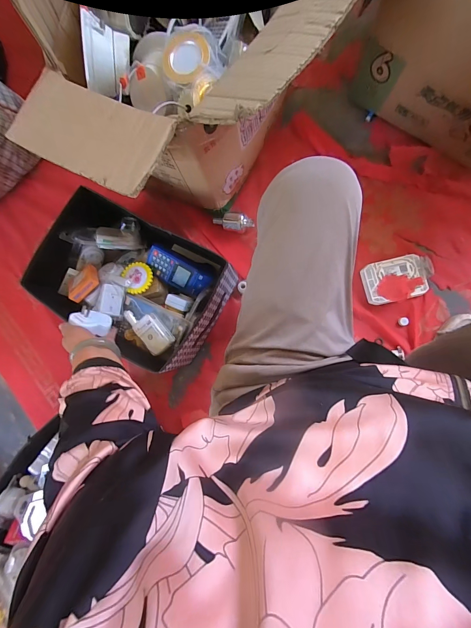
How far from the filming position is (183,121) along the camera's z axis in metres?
0.500

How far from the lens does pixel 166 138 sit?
0.481 m

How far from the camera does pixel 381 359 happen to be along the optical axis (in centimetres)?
35.0

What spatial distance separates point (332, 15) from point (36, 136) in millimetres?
516

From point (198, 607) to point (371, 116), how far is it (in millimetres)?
1064

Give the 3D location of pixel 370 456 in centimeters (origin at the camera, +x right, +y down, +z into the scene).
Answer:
(8.6, 9.1, 18.8)

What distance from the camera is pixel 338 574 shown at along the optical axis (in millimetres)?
133

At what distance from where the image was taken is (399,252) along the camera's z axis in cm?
77.8

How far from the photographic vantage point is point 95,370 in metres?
0.416

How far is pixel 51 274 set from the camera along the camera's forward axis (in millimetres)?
734

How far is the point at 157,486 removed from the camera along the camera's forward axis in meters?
0.183

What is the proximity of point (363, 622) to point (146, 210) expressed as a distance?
0.878 m

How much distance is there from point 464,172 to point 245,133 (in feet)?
1.976

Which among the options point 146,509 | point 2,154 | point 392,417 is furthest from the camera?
point 2,154

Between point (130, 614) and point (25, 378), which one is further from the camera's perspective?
point (25, 378)

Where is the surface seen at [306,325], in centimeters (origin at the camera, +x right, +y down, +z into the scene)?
(8.8, 1.4, 36.1)

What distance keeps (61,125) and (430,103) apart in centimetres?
80.5

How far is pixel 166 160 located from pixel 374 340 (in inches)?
25.84

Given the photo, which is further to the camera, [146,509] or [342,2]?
[342,2]

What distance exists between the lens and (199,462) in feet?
0.645

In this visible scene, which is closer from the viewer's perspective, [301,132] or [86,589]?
[86,589]

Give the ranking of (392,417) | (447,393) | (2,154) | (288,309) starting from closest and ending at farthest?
(392,417)
(447,393)
(288,309)
(2,154)

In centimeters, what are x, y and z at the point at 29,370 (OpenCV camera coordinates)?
(-61.2, 16.8, 87.6)
